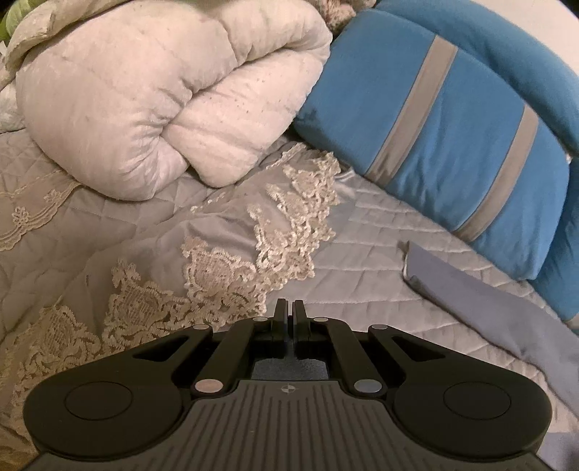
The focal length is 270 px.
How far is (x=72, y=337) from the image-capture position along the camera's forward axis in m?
0.132

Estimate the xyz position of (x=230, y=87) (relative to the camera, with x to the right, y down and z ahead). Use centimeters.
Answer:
(-6.9, -18.9, 28.1)

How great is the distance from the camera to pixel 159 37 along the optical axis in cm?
16.0

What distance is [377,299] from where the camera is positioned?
27.1cm

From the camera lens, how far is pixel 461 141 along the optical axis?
1.176 feet

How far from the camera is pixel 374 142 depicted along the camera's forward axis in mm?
408

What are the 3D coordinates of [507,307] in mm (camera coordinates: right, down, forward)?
(354, 101, 319)

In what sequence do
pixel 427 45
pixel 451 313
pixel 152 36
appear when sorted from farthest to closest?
1. pixel 427 45
2. pixel 451 313
3. pixel 152 36

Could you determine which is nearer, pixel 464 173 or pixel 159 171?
pixel 159 171

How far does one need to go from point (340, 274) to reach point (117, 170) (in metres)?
0.243

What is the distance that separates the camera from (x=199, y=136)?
0.286 metres

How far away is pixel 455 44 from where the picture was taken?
372mm

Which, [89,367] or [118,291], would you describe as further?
[118,291]

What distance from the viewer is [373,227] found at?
372 mm

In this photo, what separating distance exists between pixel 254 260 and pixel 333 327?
15.4cm

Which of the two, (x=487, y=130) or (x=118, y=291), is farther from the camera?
(x=487, y=130)

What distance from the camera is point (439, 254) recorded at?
37.7cm

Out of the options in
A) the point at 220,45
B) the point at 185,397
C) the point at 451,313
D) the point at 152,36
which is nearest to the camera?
the point at 185,397

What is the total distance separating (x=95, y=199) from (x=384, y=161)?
428 mm

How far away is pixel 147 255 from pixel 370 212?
1.052 feet

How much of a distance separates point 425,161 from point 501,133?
0.167 m

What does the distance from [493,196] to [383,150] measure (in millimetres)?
219

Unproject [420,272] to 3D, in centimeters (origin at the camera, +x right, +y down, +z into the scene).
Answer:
(17.4, 3.7, 32.1)
